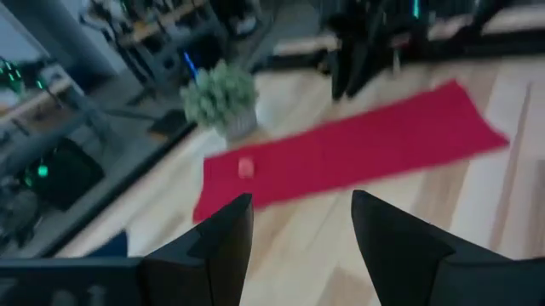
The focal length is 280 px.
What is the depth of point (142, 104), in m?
3.62
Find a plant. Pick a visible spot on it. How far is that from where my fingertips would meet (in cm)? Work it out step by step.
Where the fingertips would meet: pixel (300, 203), depth ≈ 11.0 cm
Plant: pixel (220, 94), depth ≈ 51.5 cm
Forward = object depth - fingertip depth = 51.5 - 11.0 = 40.5 cm
Right of the fingertips ≈ -11.3 cm
Down from the fingertips ≈ -13.3 cm
Distance = sqrt(forward^2 + right^2 + down^2) = sqrt(40.5^2 + (-11.3)^2 + (-13.3)^2) = 44.1 cm
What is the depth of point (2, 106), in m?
2.28
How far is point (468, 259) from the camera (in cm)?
5.6
